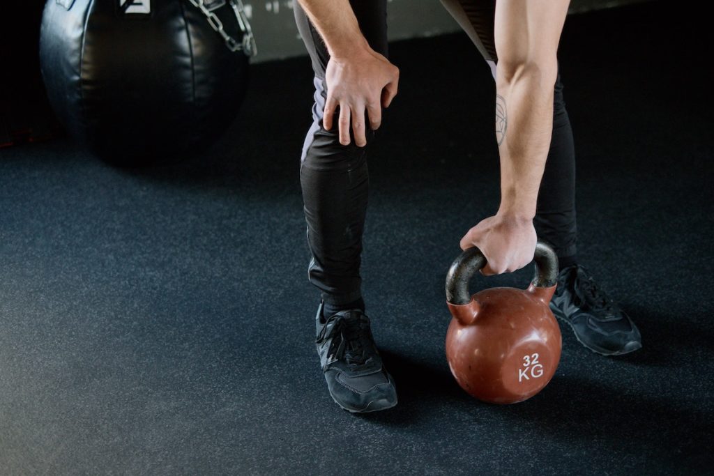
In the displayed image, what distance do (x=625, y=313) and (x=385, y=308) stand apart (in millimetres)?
512

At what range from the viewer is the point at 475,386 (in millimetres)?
1327

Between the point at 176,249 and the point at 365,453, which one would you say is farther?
the point at 176,249

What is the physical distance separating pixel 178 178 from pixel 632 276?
133 centimetres

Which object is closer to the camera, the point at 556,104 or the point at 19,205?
the point at 556,104

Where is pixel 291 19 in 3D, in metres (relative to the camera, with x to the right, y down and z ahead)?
(-0.27, -0.90, 3.10)

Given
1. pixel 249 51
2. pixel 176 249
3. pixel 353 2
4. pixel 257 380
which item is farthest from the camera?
pixel 249 51

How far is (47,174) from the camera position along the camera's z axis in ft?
7.59

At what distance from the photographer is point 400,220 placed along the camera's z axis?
205 centimetres

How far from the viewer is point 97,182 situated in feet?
7.45

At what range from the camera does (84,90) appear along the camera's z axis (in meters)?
2.10

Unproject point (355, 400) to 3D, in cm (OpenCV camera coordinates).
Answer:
(0, 30, 141)

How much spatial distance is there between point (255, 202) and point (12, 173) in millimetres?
786

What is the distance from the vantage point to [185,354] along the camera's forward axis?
5.18 feet

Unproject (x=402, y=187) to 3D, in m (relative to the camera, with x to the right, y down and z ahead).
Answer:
(0.13, -0.15, 2.21)

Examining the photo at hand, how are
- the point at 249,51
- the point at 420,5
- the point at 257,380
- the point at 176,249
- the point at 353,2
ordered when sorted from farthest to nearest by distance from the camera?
the point at 420,5 > the point at 249,51 > the point at 176,249 > the point at 257,380 > the point at 353,2

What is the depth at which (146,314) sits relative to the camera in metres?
1.70

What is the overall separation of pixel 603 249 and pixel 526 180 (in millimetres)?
761

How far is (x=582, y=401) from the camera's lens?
4.66 feet

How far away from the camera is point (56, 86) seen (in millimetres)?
2189

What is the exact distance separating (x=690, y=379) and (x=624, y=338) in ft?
0.46

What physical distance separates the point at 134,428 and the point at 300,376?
0.33m

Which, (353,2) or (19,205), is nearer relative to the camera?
(353,2)
